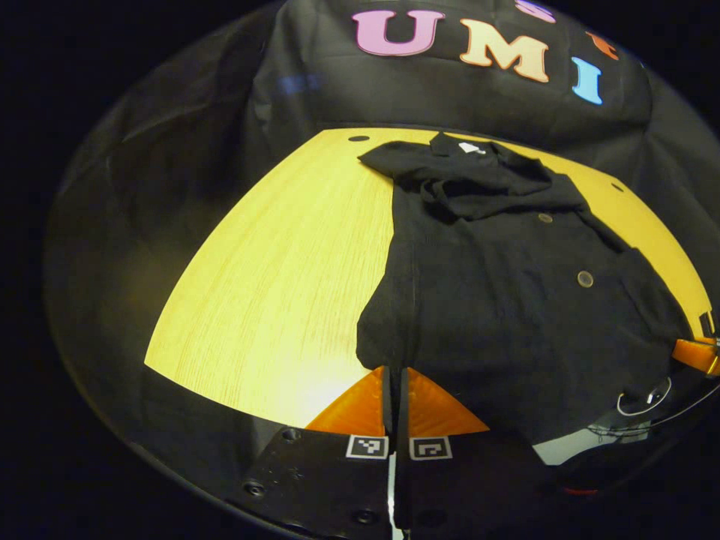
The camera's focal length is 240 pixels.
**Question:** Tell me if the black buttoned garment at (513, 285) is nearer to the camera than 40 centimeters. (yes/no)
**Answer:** Yes

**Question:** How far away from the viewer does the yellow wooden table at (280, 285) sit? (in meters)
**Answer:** 0.209 meters

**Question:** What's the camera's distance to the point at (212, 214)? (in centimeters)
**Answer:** 54.8 centimeters

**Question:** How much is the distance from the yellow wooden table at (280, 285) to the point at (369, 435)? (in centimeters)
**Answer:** 16.6 centimeters

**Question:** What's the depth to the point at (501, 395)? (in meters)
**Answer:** 0.114 meters

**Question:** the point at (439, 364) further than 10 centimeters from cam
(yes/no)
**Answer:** Yes

